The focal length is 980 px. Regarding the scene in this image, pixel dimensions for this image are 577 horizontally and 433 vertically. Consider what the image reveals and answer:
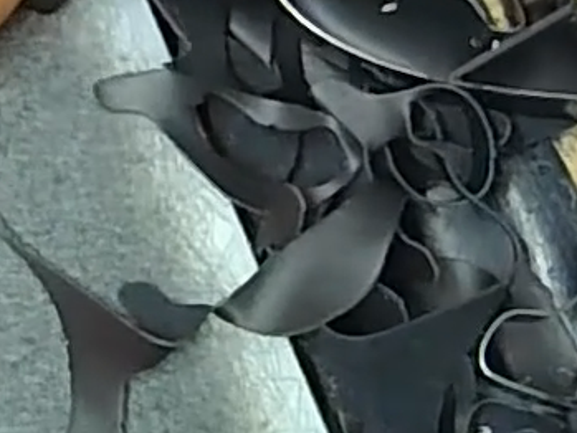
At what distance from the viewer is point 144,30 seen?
45.9 centimetres

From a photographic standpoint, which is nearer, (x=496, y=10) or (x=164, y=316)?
(x=164, y=316)

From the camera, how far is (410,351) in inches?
16.54

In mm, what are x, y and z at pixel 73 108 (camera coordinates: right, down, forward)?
(-99, -49, 456)

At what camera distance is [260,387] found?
42.0cm

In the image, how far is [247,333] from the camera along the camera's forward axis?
425 mm

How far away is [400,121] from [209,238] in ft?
0.327

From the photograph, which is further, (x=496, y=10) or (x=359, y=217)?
(x=496, y=10)

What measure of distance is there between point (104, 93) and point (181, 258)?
85mm

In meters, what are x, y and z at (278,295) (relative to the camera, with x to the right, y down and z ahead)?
(-0.004, 0.034, 0.421)

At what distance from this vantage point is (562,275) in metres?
0.435

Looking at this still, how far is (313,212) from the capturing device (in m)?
0.444

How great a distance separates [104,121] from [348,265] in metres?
0.131

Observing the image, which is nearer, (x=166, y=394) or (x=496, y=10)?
(x=166, y=394)

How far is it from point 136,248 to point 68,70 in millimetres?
91

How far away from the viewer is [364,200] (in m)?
0.430

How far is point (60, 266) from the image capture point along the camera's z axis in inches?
17.25

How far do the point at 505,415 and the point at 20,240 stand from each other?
23.2 cm

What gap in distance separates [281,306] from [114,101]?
12.4 centimetres

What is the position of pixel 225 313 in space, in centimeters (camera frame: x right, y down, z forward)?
(-2.7, 4.2, 42.6)

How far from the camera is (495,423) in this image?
0.433 meters
